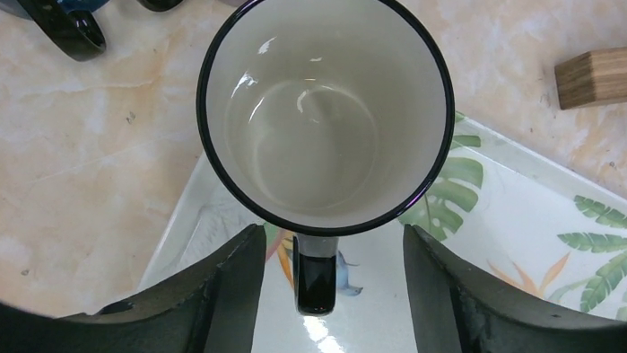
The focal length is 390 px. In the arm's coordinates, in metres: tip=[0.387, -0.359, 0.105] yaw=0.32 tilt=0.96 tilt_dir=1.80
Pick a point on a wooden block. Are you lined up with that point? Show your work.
Wooden block: pixel (616, 72)
Where the gripper would land, going straight down: (333, 235)
Offset right in the picture ≈ 0.174 m
Offset up in the picture ≈ 0.093 m
Picture right, in the arm's axes = (cos(yaw), sin(yaw)) = (cos(0.32), sin(0.32)) = (0.949, 0.315)
Picture up, in the arm's axes = (-sin(yaw), cos(yaw)) = (-0.315, 0.949)
Move = offset right * picture right + offset up * picture up = 0.174 * (0.949, 0.315) + 0.093 * (-0.315, 0.949) = (0.136, 0.143) m
Target = tip + move = (0.387, -0.359) + (0.136, 0.143) = (0.523, -0.216) m
Length of the move = sqrt(0.136^2 + 0.143^2) = 0.197 m
Lined up (within 0.02 m)? 0.197 >= 0.02, so no
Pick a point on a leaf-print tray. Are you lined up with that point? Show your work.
Leaf-print tray: pixel (575, 240)
Where the gripper would land, going straight down: (333, 235)
Offset right in the picture ≈ 0.169 m
Offset up in the picture ≈ -0.008 m
Picture right, in the arm's axes = (cos(yaw), sin(yaw)) = (cos(0.32), sin(0.32)) = (0.949, 0.315)
Picture up, in the arm's axes = (-sin(yaw), cos(yaw)) = (-0.315, 0.949)
Move = offset right * picture right + offset up * picture up = 0.169 * (0.949, 0.315) + (-0.008) * (-0.315, 0.949) = (0.163, 0.046) m
Target = tip + move = (0.387, -0.359) + (0.163, 0.046) = (0.550, -0.313) m
Length of the move = sqrt(0.163^2 + 0.046^2) = 0.169 m
Lined up (within 0.02 m)? 0.169 >= 0.02, so no
